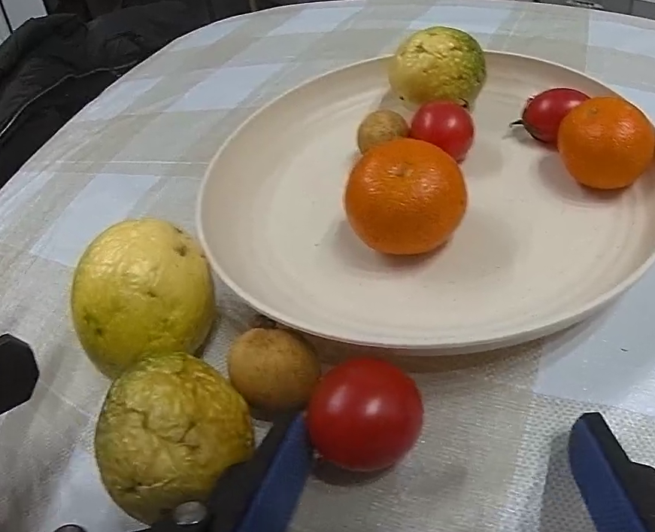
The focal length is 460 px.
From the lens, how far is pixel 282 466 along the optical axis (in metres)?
0.095

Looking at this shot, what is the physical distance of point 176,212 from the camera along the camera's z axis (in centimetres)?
23.6

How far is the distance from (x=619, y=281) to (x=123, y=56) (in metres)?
0.889

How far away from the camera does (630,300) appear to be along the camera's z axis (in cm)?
13.4

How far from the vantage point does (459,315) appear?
0.145 meters

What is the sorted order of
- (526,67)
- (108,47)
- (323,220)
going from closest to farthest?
1. (323,220)
2. (526,67)
3. (108,47)

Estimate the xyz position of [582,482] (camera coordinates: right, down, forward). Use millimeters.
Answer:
(59, 52, 89)

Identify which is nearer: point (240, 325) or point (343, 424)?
point (343, 424)

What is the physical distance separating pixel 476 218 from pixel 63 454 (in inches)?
7.56

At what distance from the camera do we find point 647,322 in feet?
0.415

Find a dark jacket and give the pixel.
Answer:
(22,103)

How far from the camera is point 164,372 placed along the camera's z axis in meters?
0.114

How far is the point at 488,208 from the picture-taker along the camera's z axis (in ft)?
0.579

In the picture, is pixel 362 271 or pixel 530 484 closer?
pixel 530 484

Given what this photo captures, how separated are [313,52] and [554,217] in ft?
0.881

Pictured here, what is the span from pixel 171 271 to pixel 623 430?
14.4cm

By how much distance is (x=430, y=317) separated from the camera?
5.83 inches

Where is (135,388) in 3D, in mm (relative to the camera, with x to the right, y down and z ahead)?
(-50, 29, 107)
